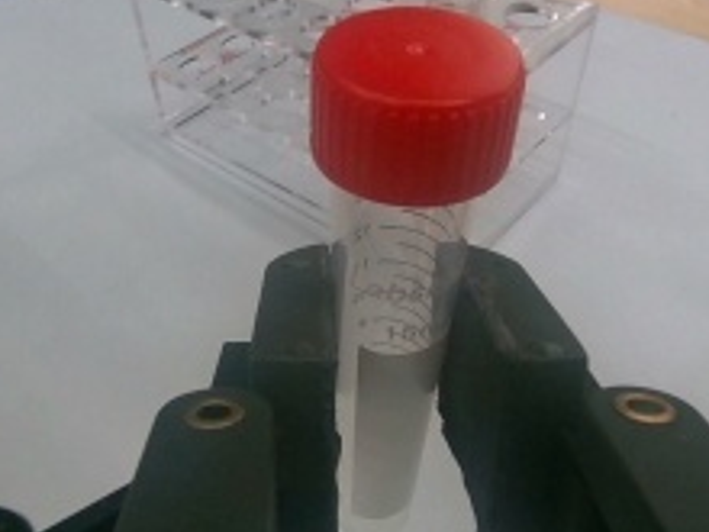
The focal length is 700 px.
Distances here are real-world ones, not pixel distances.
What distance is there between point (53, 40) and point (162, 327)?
0.221 m

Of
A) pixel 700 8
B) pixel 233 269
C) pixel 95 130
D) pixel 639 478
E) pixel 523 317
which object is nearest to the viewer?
pixel 639 478

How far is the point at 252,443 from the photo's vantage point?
66 millimetres

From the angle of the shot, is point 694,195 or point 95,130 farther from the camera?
point 95,130

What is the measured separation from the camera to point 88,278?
0.832 ft

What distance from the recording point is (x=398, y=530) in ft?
0.610

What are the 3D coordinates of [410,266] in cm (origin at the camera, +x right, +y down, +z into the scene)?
(0.6, 0.0, 7.5)

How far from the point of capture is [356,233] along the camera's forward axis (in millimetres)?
73

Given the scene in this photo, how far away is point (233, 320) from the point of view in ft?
0.785

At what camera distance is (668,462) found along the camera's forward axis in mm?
63

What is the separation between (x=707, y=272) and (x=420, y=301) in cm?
21.0

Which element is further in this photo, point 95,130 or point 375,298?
point 95,130

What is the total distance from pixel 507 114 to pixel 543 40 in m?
0.179

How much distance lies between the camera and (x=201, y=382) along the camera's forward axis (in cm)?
22.1

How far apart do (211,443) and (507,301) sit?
0.040 m

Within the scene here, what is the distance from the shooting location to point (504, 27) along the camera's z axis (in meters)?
0.235

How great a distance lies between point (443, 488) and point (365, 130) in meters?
0.154

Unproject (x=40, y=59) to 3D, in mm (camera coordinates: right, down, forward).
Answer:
(-162, -106, 364)

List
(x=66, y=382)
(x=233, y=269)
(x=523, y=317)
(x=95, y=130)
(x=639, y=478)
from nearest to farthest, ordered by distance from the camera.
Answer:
(x=639, y=478) < (x=523, y=317) < (x=66, y=382) < (x=233, y=269) < (x=95, y=130)

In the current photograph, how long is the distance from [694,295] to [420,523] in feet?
0.429

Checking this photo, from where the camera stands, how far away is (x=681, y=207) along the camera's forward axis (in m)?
0.278

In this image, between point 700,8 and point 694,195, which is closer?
point 694,195

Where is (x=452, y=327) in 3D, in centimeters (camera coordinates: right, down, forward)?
(1.3, 0.8, 9.2)
